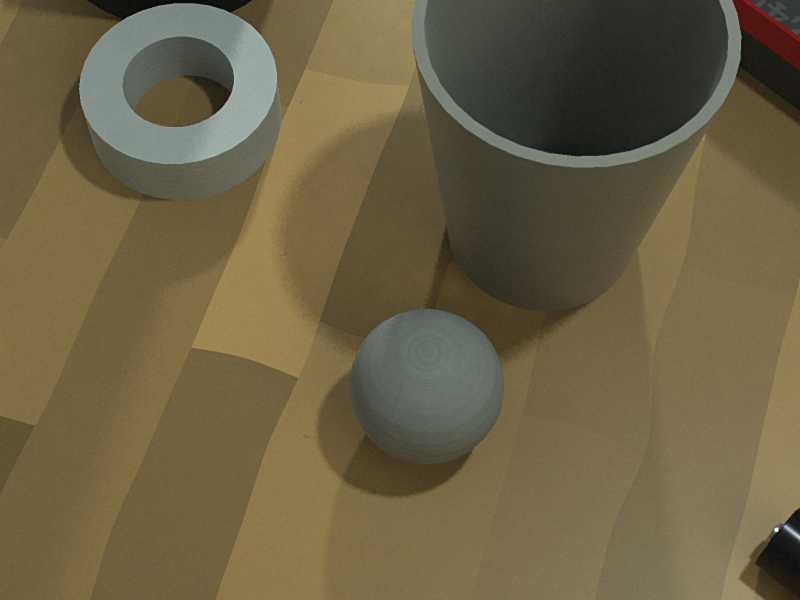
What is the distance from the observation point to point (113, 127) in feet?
1.39

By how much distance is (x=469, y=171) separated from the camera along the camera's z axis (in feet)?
1.17

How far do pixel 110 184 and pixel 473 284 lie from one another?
4.33 inches

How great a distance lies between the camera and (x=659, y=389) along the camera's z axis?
40.8 cm

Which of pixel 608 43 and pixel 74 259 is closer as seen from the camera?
pixel 608 43

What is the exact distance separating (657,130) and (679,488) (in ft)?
0.31

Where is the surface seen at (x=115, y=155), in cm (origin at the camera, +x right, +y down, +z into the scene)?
(-8.0, -4.1, 42.5)

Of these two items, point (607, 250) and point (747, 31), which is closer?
point (607, 250)

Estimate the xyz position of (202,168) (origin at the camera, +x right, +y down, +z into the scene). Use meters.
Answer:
(-0.056, -0.037, 0.423)

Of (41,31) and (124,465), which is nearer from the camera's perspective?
(124,465)

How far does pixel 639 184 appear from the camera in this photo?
13.72 inches

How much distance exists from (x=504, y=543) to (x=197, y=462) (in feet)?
0.27

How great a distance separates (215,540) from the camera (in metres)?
0.39

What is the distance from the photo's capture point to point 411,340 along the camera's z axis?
37.1 centimetres

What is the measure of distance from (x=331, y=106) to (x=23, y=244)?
99 millimetres

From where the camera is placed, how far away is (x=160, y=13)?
1.454 feet

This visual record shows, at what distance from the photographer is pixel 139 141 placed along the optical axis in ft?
1.39
